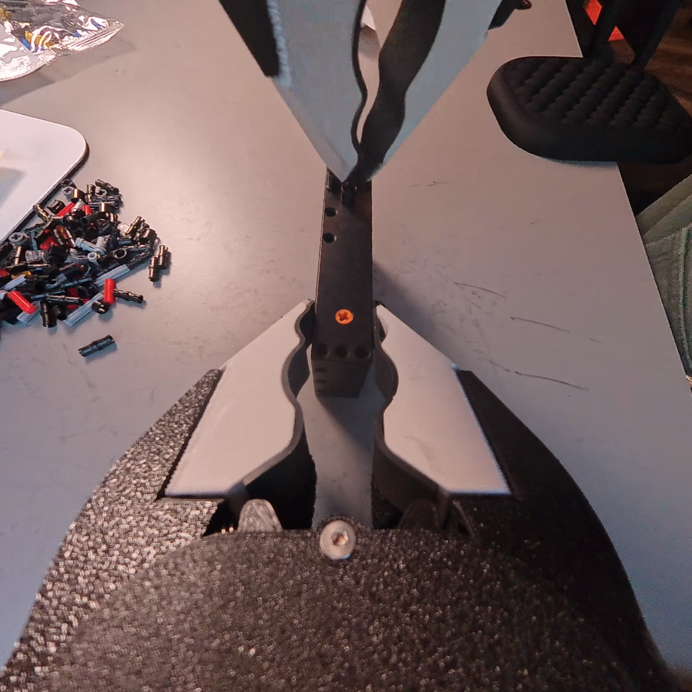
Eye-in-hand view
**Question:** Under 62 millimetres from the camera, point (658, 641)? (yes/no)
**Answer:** No.

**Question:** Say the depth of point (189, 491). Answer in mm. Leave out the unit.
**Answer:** 64

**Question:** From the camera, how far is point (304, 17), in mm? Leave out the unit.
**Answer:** 66

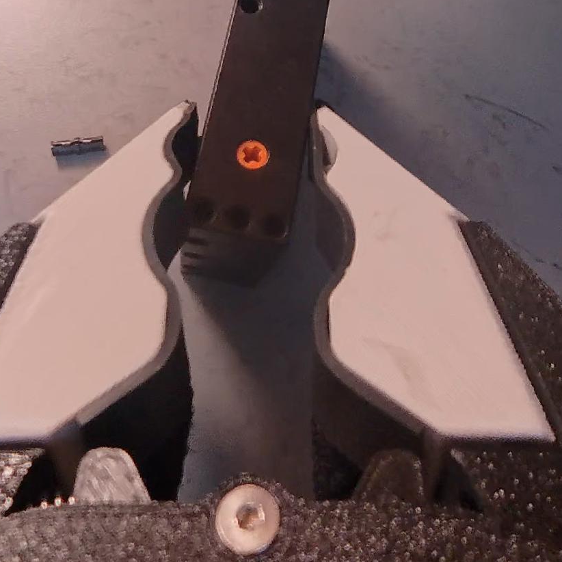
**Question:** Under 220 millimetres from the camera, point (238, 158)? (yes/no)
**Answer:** Yes.

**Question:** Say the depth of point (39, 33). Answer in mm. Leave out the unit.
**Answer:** 175

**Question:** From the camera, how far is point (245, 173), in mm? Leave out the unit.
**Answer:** 121

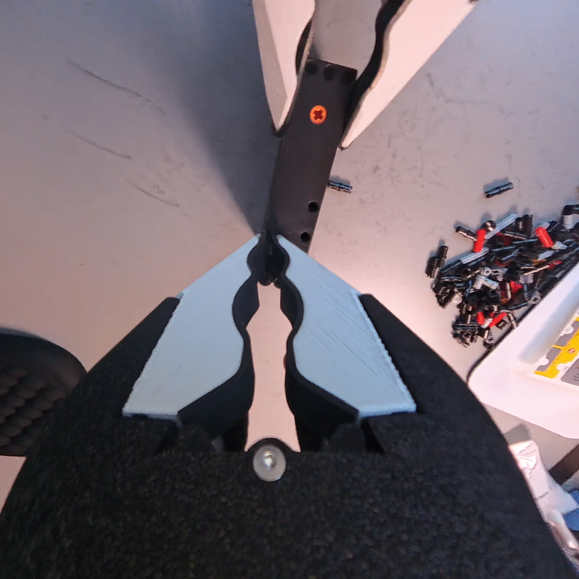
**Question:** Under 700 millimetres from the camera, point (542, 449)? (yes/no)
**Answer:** Yes.

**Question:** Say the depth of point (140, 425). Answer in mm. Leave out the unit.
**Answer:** 61

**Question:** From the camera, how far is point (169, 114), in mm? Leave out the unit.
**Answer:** 171

